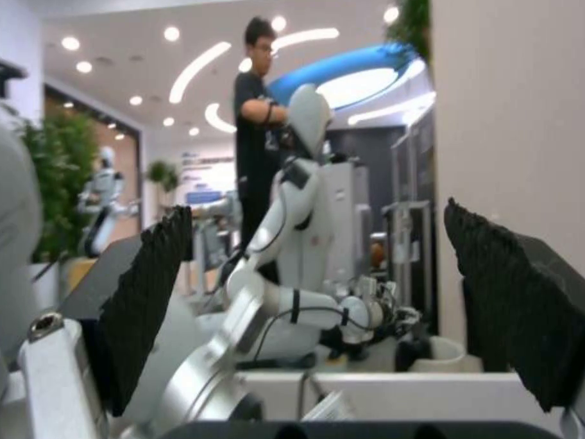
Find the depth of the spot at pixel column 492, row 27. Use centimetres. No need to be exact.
around 111 centimetres
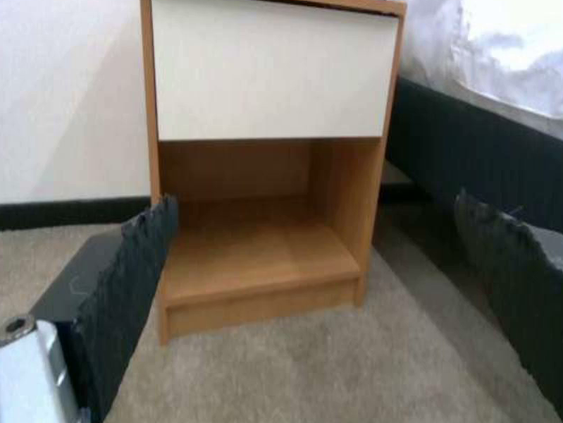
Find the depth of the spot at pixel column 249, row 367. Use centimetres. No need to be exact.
around 57 centimetres
